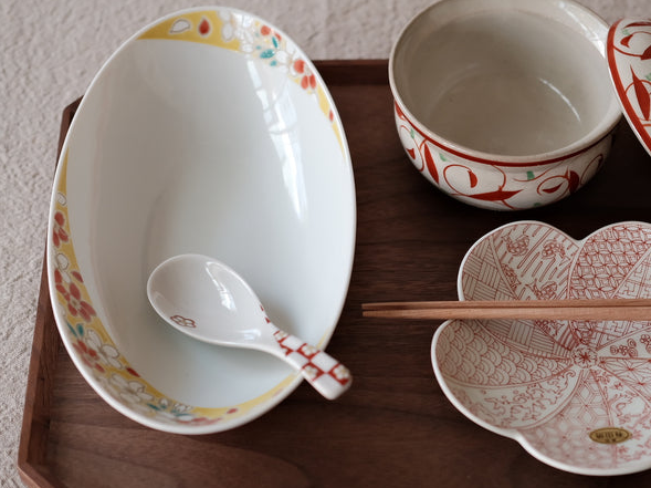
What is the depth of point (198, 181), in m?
0.637
